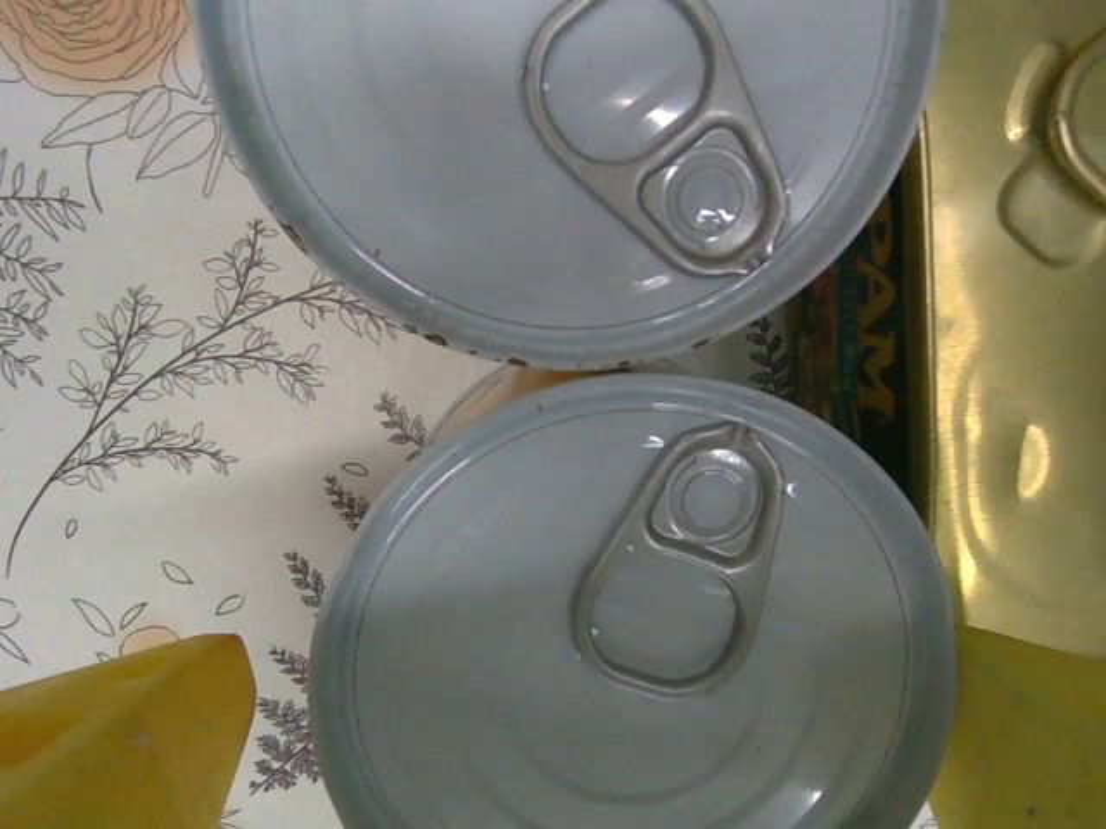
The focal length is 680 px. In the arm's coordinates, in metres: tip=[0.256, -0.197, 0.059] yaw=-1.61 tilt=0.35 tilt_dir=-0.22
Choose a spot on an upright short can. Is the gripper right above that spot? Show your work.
Upright short can: pixel (640, 605)
Spot straight below the gripper: (571, 661)
Gap right in the image ≈ 0.006 m
Gap up in the image ≈ 0.014 m
Image right, in the arm's axes = (cos(yaw), sin(yaw)) = (cos(-1.61), sin(-1.61)) = (-0.039, -0.999)
Image up, in the arm's axes = (-sin(yaw), cos(yaw)) = (0.999, -0.039)
Move = gap right * image right + gap up * image up = 0.006 * (-0.039, -0.999) + 0.014 * (0.999, -0.039) = (0.014, -0.007) m
Target = tip + move = (0.256, -0.197) + (0.014, -0.007) = (0.270, -0.204) m
Distance to move = sqrt(0.014^2 + (-0.007)^2) = 0.016 m
Lined up (within 0.02 m)? 0.016 < 0.02, so yes
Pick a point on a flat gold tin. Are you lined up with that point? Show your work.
Flat gold tin: pixel (1020, 346)
Spot straight below the gripper: (571, 661)
Gap right in the image ≈ 0.057 m
Gap up in the image ≈ 0.043 m
Image right, in the arm's axes = (cos(yaw), sin(yaw)) = (cos(-1.61), sin(-1.61)) = (-0.039, -0.999)
Image up, in the arm's axes = (-sin(yaw), cos(yaw)) = (0.999, -0.039)
Move = gap right * image right + gap up * image up = 0.057 * (-0.039, -0.999) + 0.043 * (0.999, -0.039) = (0.041, -0.059) m
Target = tip + move = (0.256, -0.197) + (0.041, -0.059) = (0.297, -0.256) m
Distance to move = sqrt(0.041^2 + (-0.059)^2) = 0.072 m
Lined up (within 0.02 m)? 0.072 >= 0.02, so no
